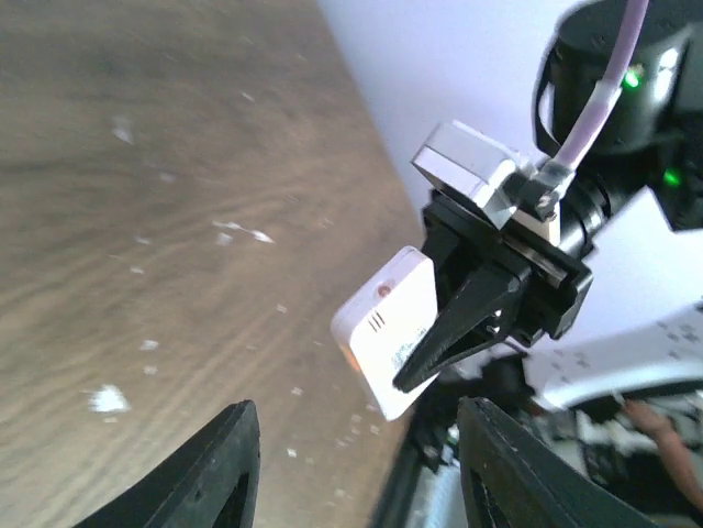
Prompt: From the camera's viewpoint, is the spot at pixel (586, 134) closer in than the spot at pixel (163, 229)? Write 1 for yes and 0 for no.
Response: 1

Prompt: How far does the spot at pixel (234, 255) lie from the point of view of this shot? [metres] Round it.
Response: 0.38 meters or so.

Prompt: please estimate depth for the spot at pixel (196, 241)
[metres] Round it.
Response: 0.35 meters or so.

Prompt: Need the farther of the spot at pixel (244, 449) and the spot at pixel (461, 77) from the camera.
Response: The more distant is the spot at pixel (461, 77).

Prompt: Would you say the spot at pixel (298, 404) sits under 0.7 meters away from the camera? Write 1 for yes and 0 for no.
Response: 1

Prompt: How far would I have to move to get from the spot at pixel (234, 255) to the spot at pixel (586, 134) in a straight line? [metres] Round it.
Response: About 0.29 meters apart.

